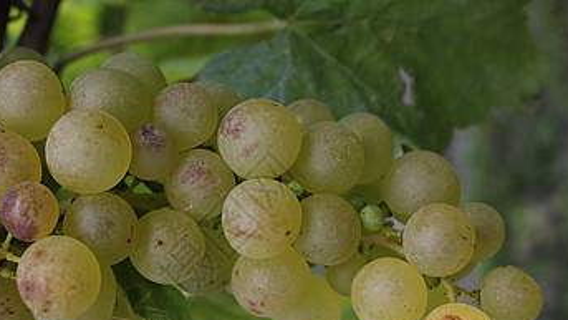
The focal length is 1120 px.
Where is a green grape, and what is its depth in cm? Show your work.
Pixel: (88, 151)
Endpoints: (52, 130), (125, 173)
Size in pixels = sqrt((125 - 52)^2 + (173 - 130)^2) = 85 px
True size: about 1.3 cm
Distance = focal length * true size / size in pixels = 1120 * 1.3 / 85 = 17.1 cm
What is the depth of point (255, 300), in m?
0.185
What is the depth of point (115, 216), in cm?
17.8
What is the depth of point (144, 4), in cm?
35.5
